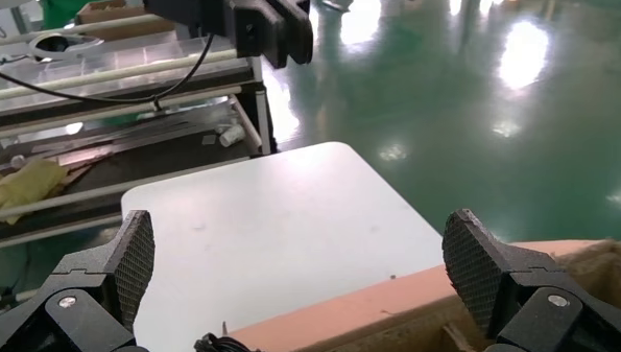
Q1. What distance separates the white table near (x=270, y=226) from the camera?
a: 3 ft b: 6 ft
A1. a

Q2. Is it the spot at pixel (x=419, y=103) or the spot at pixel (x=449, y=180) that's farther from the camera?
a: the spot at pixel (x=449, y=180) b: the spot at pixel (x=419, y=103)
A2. b

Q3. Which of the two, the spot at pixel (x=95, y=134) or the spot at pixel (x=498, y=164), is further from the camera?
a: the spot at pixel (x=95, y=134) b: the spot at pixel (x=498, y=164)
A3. b

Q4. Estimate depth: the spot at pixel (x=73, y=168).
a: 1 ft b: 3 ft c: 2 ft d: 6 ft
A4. d

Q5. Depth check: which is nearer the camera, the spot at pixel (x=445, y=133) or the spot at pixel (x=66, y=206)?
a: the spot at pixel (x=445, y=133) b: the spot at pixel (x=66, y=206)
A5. b

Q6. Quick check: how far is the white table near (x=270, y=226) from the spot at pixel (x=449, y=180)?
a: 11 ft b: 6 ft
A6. b

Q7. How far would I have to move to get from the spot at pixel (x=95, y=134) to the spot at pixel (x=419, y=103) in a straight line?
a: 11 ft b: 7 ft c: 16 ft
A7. b

